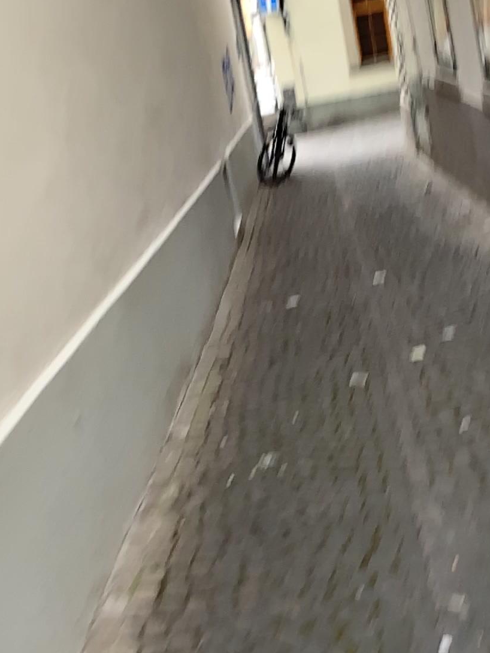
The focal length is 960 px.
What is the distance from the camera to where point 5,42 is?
116 inches

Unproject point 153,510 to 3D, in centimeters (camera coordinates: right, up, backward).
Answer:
(-33, -65, -346)

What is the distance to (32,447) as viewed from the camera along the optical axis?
260 centimetres

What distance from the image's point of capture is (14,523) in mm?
2387

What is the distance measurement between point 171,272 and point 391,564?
7.20 ft

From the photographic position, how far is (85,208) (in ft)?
11.8

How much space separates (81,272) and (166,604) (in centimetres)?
122

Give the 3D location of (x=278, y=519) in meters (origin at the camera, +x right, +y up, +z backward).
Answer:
(0.12, -0.65, -3.26)

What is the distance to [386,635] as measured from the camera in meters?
2.55

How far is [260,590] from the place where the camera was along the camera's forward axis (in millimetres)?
2846

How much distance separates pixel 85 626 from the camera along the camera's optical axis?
2.76m

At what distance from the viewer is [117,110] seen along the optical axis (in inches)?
171

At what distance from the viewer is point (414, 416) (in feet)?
12.9

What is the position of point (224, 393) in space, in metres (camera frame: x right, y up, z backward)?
(-0.09, -0.32, -4.59)
